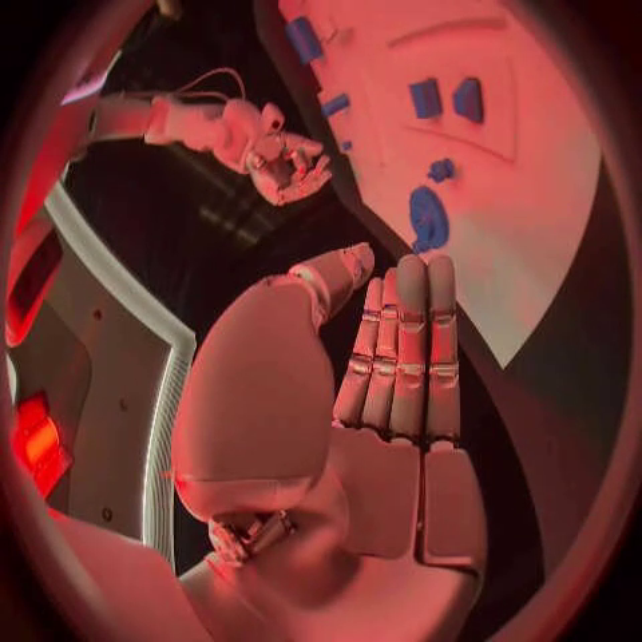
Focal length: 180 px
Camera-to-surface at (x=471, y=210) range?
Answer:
11.3 centimeters
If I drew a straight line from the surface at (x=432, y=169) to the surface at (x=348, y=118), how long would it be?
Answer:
14.8 centimeters
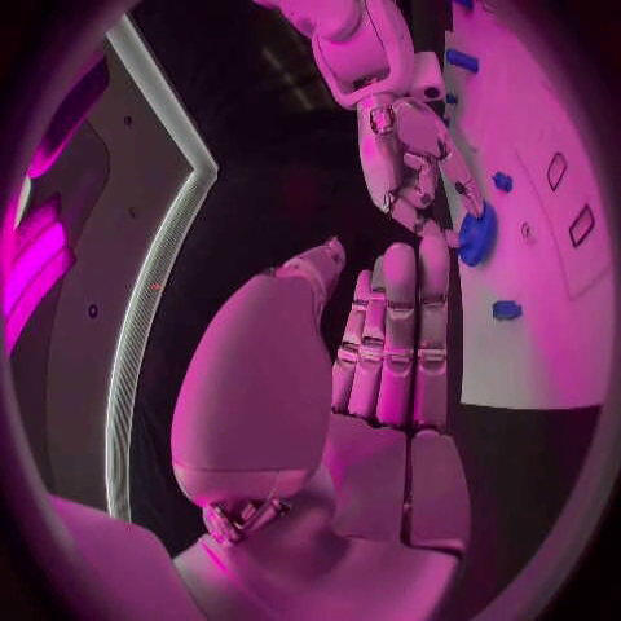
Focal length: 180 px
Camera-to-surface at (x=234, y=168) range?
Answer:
129.4 centimeters
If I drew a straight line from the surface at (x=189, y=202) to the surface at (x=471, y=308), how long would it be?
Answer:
177.0 centimeters
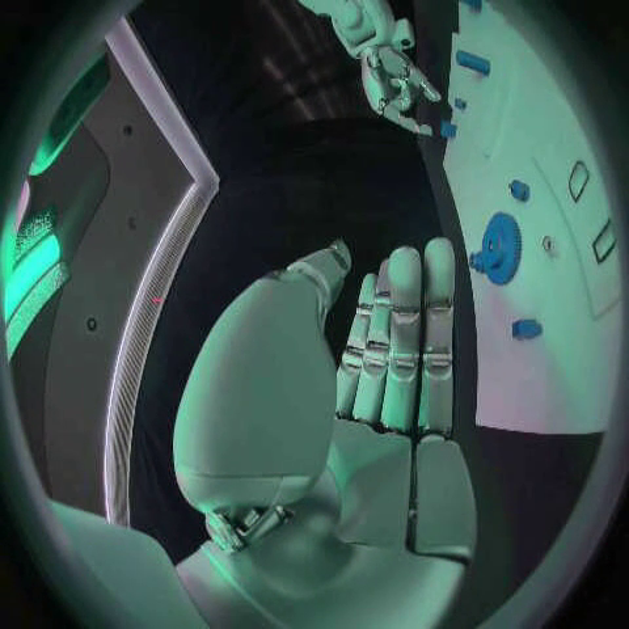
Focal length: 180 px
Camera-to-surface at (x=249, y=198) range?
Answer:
117.8 centimeters
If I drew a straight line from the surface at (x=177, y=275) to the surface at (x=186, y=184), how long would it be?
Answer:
64.4 centimeters
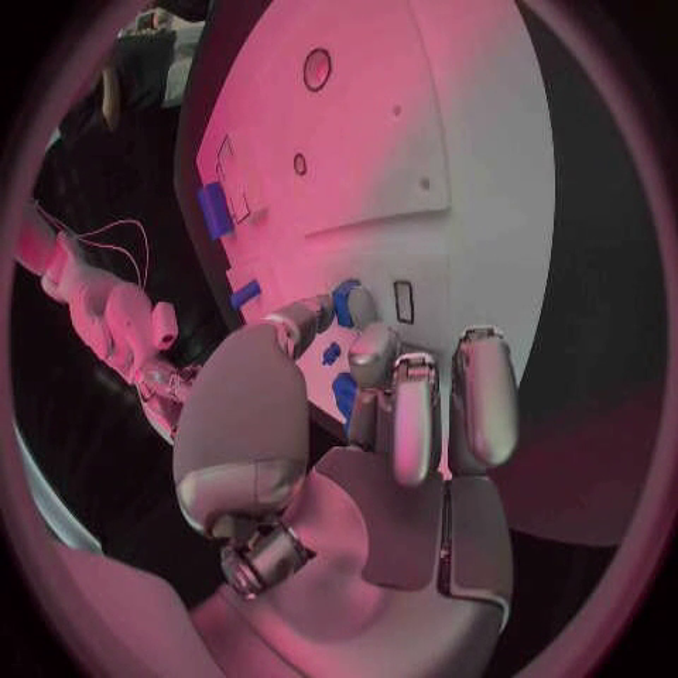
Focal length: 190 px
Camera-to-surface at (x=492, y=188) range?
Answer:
5.7 centimeters
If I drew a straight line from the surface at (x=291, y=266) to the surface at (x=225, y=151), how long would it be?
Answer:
11.1 centimeters
